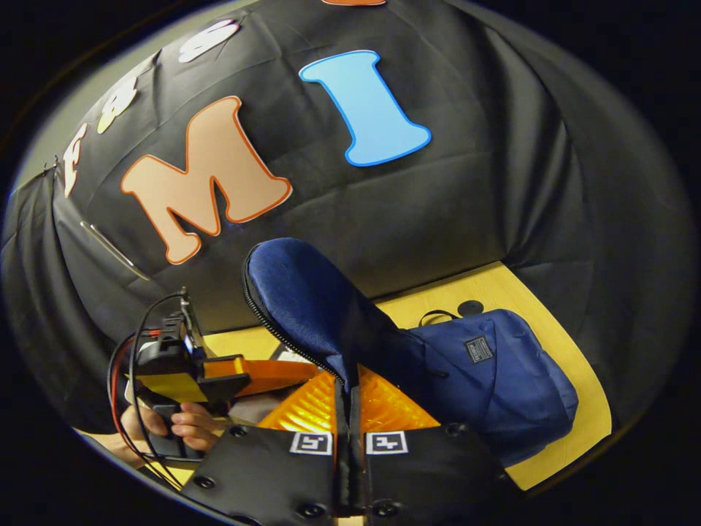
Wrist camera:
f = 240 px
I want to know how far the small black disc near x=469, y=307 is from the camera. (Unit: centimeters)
43.5 cm
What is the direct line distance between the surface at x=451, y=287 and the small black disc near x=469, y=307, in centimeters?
9.3 cm
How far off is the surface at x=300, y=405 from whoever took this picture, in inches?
3.5 in
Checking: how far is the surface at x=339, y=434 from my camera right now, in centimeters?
6.9 cm
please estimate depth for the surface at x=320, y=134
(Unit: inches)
14.4 in
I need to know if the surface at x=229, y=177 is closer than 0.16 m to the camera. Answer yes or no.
no
